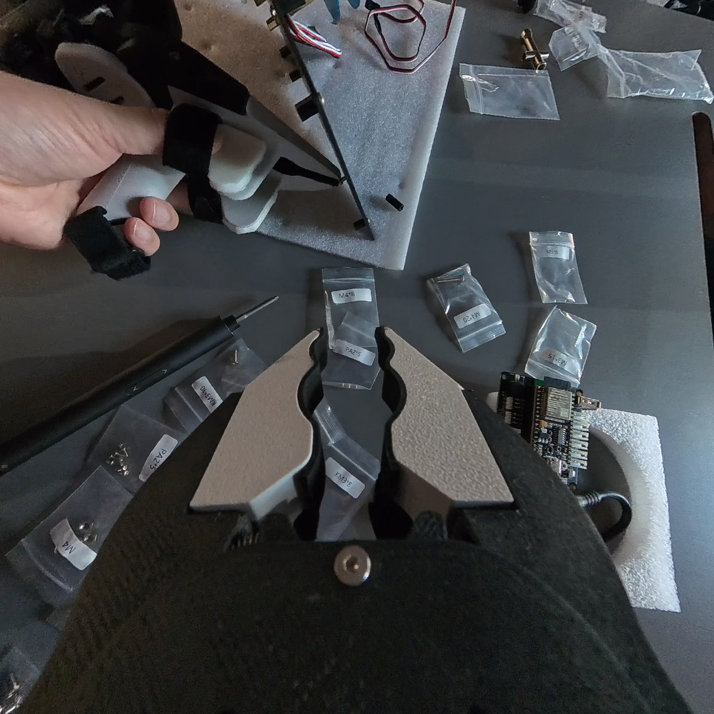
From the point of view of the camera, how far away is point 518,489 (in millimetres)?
66

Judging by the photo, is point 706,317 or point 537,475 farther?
point 706,317

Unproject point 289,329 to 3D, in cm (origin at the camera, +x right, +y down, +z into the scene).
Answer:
(-4.9, -2.0, 21.6)

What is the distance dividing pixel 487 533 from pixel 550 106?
39.6cm

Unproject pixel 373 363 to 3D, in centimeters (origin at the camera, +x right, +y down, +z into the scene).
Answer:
(1.2, 0.5, 21.4)

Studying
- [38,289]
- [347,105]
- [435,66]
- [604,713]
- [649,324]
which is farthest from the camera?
[435,66]

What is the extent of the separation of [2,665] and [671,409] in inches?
17.57

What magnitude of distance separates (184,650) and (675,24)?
25.16 inches

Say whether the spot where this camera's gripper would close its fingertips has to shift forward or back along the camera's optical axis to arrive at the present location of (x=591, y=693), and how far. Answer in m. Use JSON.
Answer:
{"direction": "back", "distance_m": 0.115}

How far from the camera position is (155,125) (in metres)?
0.156

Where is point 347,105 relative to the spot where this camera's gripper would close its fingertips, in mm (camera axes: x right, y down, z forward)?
(-7, -210, 113)

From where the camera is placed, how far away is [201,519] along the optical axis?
61mm

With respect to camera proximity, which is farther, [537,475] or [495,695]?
[537,475]

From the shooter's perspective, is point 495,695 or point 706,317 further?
point 706,317

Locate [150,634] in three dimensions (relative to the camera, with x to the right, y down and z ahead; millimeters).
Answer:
(-30, 40, 43)

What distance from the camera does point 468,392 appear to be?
9.4cm

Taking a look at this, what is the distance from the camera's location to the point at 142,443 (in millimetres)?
189

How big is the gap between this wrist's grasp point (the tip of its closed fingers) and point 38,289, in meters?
0.227

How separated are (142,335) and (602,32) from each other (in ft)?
1.737

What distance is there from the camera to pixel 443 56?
29.1 centimetres

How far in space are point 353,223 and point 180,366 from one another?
0.159 meters

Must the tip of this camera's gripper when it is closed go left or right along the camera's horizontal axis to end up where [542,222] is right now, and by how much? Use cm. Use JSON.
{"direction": "right", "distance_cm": 16.2}

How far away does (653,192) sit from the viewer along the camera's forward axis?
277 millimetres

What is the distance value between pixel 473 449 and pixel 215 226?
9.50 inches

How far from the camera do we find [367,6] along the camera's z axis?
0.952 ft

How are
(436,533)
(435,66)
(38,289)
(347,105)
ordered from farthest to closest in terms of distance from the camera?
(435,66), (347,105), (38,289), (436,533)

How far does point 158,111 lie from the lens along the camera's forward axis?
6.20 inches
